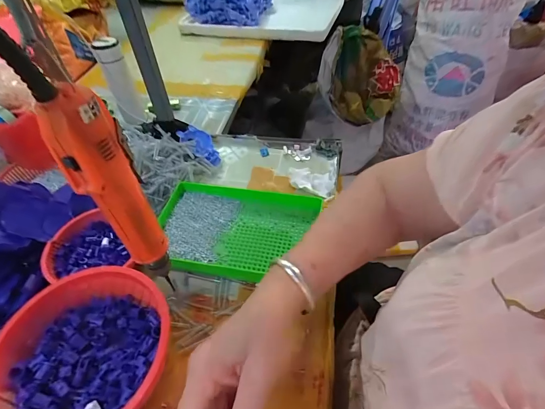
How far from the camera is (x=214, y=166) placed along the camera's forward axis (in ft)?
2.011

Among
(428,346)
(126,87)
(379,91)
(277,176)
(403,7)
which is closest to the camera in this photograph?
(428,346)

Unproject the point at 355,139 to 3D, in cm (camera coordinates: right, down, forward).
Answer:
(38.6, -30.2, 146.8)

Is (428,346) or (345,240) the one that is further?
(345,240)

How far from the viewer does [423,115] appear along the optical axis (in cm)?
138.0

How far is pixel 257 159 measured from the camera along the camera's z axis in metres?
0.624

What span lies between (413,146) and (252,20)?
2.962 feet

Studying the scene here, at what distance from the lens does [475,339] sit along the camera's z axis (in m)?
0.212

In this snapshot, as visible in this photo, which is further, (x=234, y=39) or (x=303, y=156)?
(x=234, y=39)

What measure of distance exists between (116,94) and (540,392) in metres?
0.848

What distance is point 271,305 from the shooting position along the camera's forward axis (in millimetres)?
267

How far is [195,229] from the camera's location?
486mm

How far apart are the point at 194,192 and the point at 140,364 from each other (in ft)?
0.885

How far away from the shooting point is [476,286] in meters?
0.220

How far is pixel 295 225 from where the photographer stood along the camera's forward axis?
49.3 centimetres

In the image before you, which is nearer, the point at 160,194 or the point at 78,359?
the point at 78,359

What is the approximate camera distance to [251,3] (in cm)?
113.1

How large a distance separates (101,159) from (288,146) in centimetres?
46.1

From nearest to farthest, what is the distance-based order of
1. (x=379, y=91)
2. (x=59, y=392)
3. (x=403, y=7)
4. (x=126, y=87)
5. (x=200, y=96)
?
(x=59, y=392), (x=126, y=87), (x=200, y=96), (x=379, y=91), (x=403, y=7)

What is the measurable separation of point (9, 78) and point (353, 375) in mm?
907

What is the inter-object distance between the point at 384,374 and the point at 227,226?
0.294 meters

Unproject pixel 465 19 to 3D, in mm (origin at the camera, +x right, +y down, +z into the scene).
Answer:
(659, -631, 1071)

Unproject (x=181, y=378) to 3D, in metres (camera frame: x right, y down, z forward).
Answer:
(-0.105, 0.201, 0.363)
